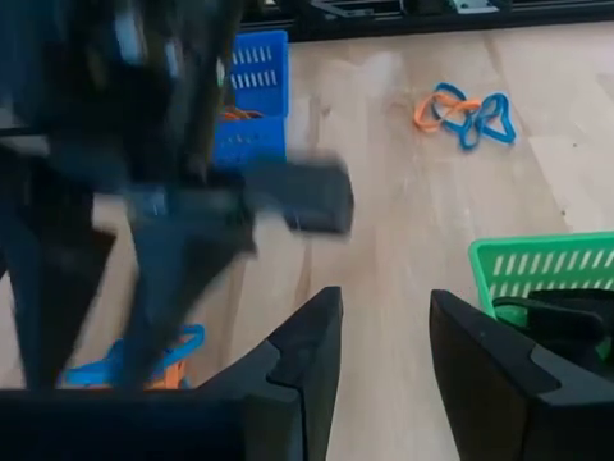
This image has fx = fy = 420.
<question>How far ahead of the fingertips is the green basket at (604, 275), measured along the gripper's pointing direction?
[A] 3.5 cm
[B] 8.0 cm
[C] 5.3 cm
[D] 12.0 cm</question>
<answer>D</answer>
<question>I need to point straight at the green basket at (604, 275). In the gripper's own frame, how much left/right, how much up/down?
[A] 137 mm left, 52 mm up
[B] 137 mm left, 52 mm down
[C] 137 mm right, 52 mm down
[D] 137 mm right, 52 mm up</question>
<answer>C</answer>
